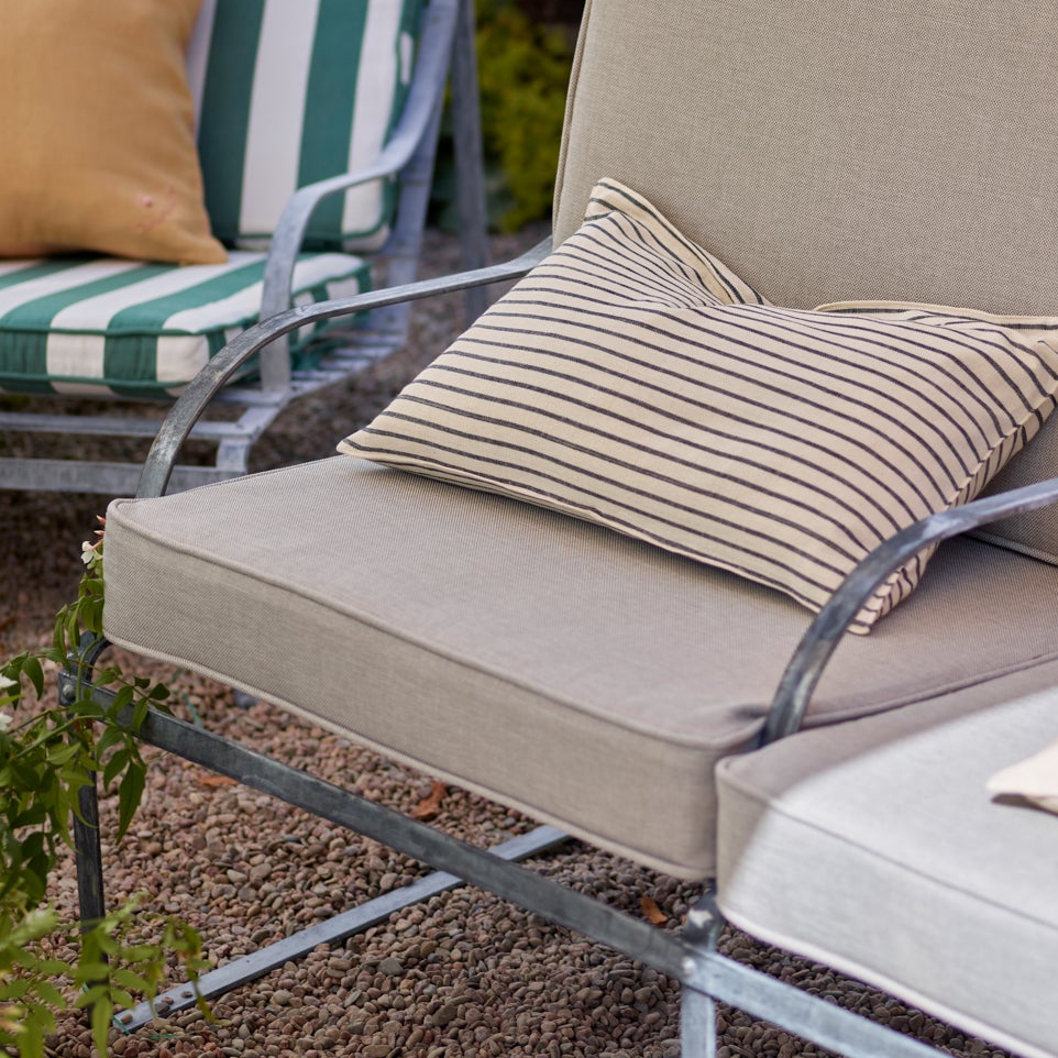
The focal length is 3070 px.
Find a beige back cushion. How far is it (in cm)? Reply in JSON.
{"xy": [946, 65], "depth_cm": 236.6}
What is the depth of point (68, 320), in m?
2.793
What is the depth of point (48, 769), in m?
2.212
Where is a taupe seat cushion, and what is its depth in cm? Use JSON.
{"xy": [540, 640], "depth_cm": 208.7}
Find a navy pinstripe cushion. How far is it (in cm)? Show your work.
Position in the image: (724, 404)
Edge pixels: (345, 439), (1043, 421)
Size in the image = √((1043 − 345)² + (439 − 421)²) = 698 px
True size ≈ 50.7 cm
Depth = focal length × true size ÷ size in the image = 3070 × 50.7 ÷ 698 = 223.0 cm
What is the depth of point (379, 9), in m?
3.179
